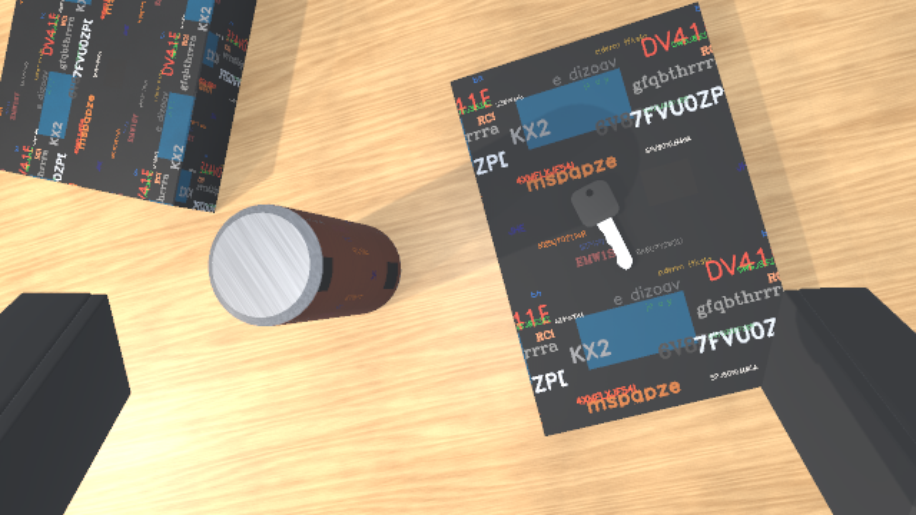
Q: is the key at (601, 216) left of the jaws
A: no
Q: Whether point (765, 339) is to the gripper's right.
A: yes
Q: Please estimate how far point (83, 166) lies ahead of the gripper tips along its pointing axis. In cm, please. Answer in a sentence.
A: Projected onto the approach axis, the distance from the fingertips to point (83, 166) comes to 34.7 cm.
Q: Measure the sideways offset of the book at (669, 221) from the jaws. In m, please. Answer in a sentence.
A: The side offset from the fingertips to the book at (669, 221) works out to 0.118 m right.
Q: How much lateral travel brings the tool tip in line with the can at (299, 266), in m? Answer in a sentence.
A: Seen from the wrist camera, the can at (299, 266) is offset from the fingertips by 0.063 m left.
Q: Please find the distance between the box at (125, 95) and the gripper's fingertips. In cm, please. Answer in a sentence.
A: The Euclidean distance from the gripper fingertips to the box at (125, 95) is 41.3 cm.
